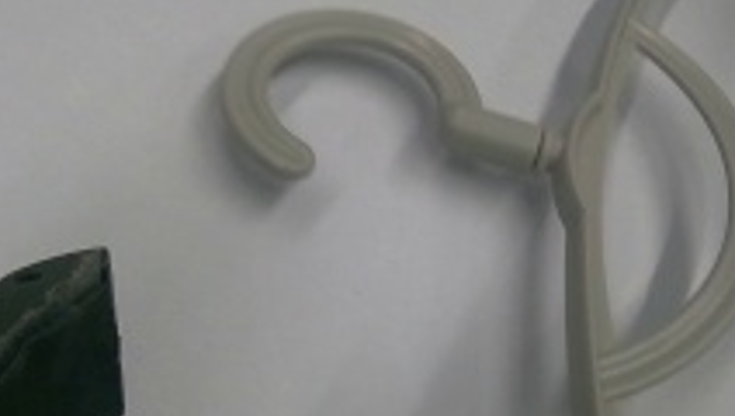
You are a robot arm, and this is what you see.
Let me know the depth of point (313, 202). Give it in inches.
roughly 7.3 in
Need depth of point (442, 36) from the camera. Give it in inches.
roughly 8.9 in
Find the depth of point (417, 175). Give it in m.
roughly 0.194 m
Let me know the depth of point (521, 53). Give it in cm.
roughly 22.8 cm
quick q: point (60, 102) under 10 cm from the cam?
no
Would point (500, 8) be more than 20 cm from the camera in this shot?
yes
